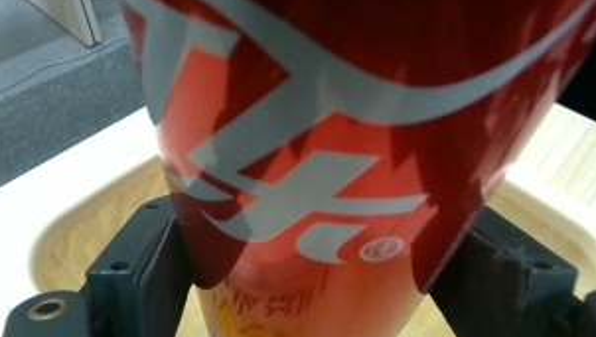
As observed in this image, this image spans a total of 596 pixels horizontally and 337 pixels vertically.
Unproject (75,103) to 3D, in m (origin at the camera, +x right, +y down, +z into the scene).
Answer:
(-0.695, -0.203, 1.317)

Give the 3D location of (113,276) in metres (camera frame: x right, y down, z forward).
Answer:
(-0.030, 0.017, 0.066)

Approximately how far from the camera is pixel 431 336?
24.3cm

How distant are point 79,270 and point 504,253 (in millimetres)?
137

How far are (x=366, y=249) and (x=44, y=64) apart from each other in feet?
5.500

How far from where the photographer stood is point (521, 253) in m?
0.076

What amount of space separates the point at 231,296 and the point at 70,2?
5.450 feet

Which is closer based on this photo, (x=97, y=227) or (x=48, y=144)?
(x=97, y=227)

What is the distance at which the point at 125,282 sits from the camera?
6.6 centimetres

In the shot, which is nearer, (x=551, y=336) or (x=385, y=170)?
(x=385, y=170)

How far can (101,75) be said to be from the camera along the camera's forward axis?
1416 mm

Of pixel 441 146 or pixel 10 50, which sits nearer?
pixel 441 146

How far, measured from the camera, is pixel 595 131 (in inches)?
16.06

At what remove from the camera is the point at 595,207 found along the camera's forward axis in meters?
0.347

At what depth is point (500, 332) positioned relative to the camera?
0.248 feet

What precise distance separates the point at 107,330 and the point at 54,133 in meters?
1.355

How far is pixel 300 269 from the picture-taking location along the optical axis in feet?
0.214

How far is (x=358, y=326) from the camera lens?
78 millimetres

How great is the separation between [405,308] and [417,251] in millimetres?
22

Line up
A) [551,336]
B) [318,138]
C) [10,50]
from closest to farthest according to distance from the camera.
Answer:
[318,138] → [551,336] → [10,50]

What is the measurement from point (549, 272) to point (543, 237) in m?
0.107

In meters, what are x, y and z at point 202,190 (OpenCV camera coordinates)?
(-0.014, 0.003, 0.062)

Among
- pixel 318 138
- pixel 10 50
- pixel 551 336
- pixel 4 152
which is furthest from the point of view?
pixel 10 50
